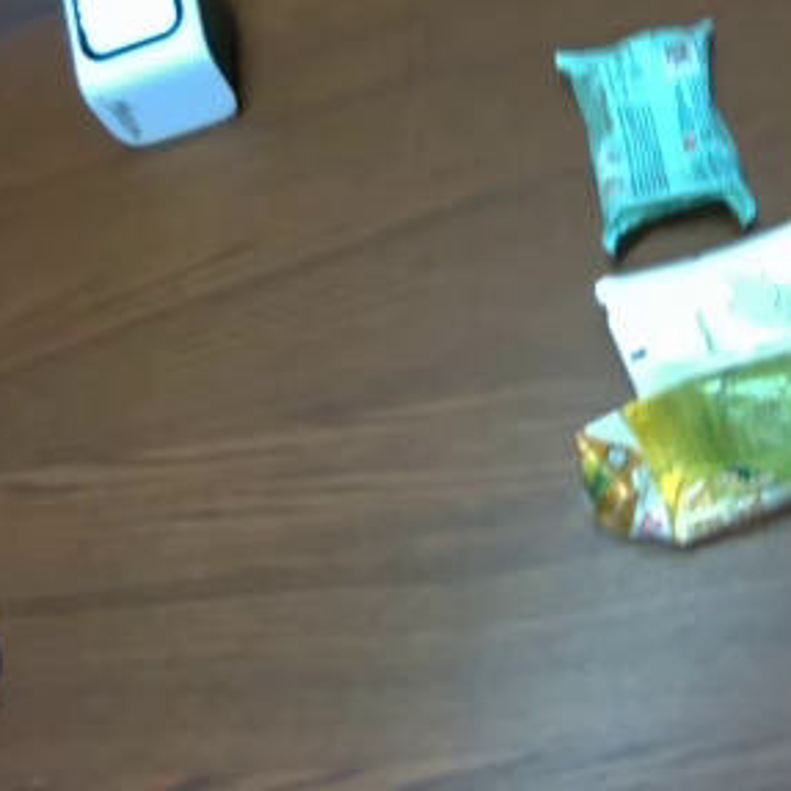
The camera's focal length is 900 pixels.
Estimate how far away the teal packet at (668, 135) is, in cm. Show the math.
Actual size ≈ 6.7 cm
Opposite edges: (591, 154), (723, 122)
Size in the image = sqrt((723 - 591)^2 + (154 - 122)^2) = 136 px
Distance from the camera = focal length * actual size / size in the image = 900 * 6.7 / 136 = 44.3 cm
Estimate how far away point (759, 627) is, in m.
0.371
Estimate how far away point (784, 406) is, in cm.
35.4
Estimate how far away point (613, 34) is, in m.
0.521
